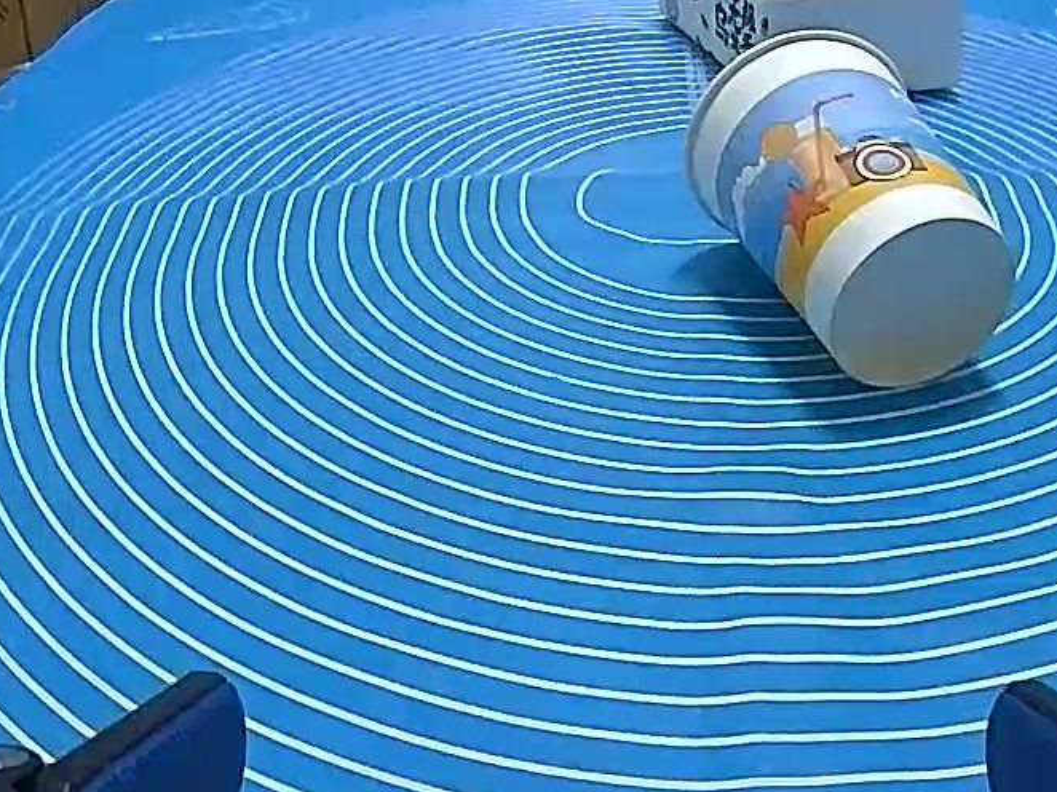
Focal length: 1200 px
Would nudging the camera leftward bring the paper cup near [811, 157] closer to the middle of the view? no
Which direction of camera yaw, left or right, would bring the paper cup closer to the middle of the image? right
